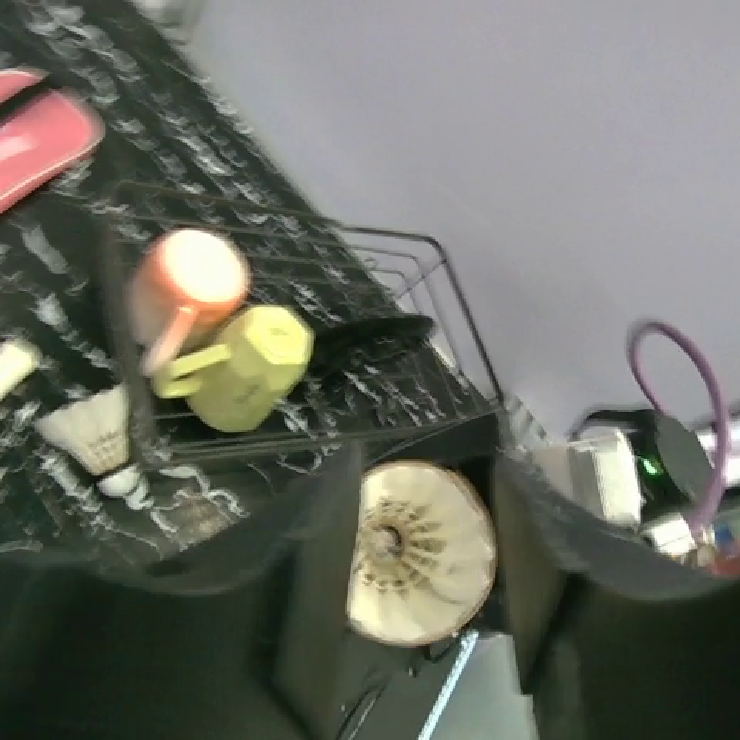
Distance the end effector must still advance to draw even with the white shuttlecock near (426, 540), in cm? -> about 2.1 cm
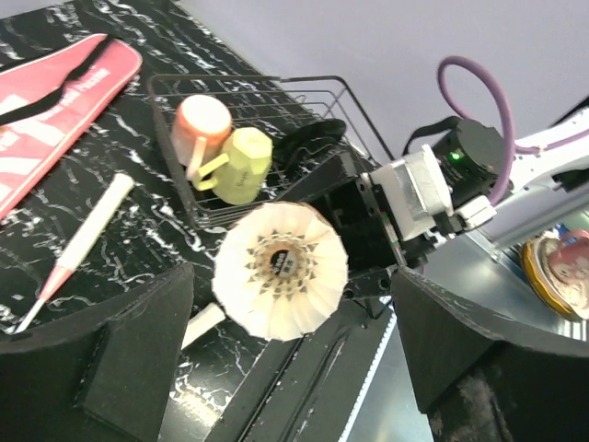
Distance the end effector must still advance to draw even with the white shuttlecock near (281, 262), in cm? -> about 3.4 cm
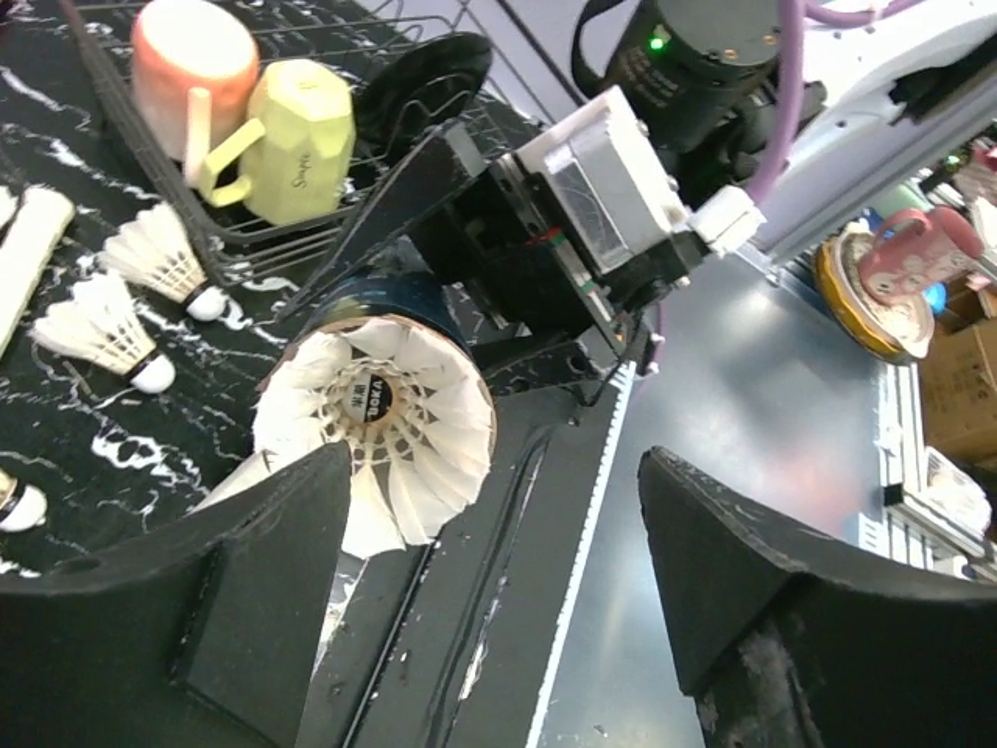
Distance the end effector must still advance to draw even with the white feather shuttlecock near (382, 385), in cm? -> about 3.4 cm
